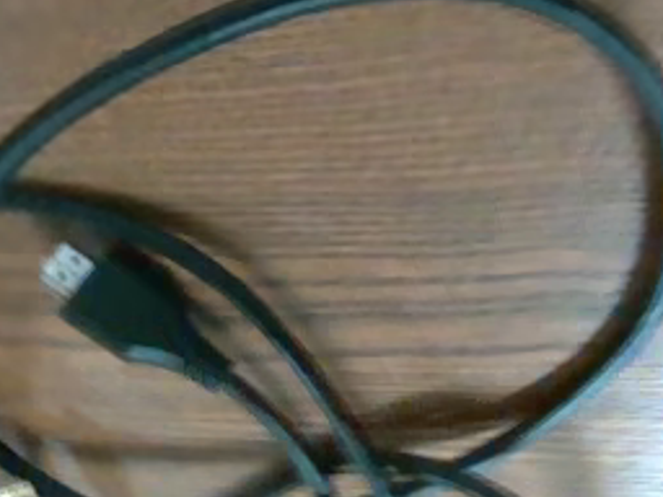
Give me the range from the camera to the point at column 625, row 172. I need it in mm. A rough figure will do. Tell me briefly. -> The point at column 625, row 172 sits about 181 mm away.
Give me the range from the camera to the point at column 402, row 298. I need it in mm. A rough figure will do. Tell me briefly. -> The point at column 402, row 298 sits about 204 mm away.
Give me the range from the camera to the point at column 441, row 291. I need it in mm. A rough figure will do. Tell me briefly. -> The point at column 441, row 291 sits about 201 mm away.
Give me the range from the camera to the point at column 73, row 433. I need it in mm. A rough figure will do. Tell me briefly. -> The point at column 73, row 433 sits about 243 mm away.
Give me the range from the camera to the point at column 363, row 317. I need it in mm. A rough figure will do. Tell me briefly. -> The point at column 363, row 317 sits about 208 mm away.
